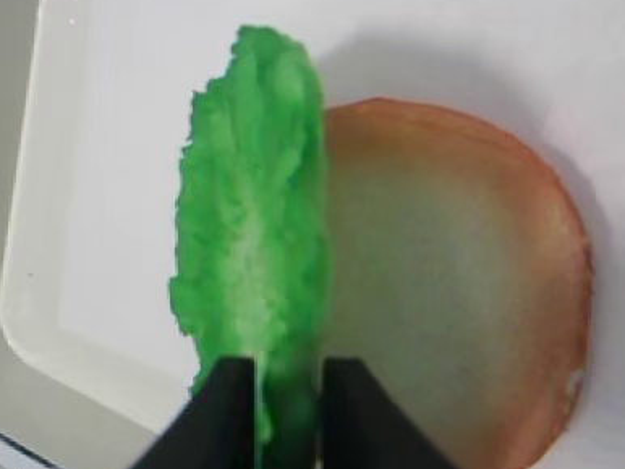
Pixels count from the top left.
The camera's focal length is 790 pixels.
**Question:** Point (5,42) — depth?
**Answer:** approximately 227mm

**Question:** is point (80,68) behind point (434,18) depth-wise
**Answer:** yep

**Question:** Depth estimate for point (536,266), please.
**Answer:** approximately 169mm

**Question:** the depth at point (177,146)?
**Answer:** approximately 222mm

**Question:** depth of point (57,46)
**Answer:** approximately 233mm

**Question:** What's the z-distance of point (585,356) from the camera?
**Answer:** approximately 182mm

